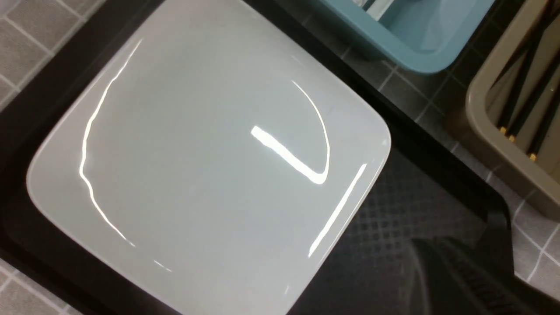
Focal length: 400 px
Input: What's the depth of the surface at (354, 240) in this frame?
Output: 36.9 cm
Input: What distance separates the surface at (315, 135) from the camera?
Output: 35.9 cm
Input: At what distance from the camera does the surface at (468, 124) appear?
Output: 34.1 cm
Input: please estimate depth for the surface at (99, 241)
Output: 31.2 cm
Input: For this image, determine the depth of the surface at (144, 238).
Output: 32.2 cm
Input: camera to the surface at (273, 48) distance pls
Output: 35.2 cm
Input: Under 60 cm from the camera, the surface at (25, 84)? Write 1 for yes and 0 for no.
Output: 1
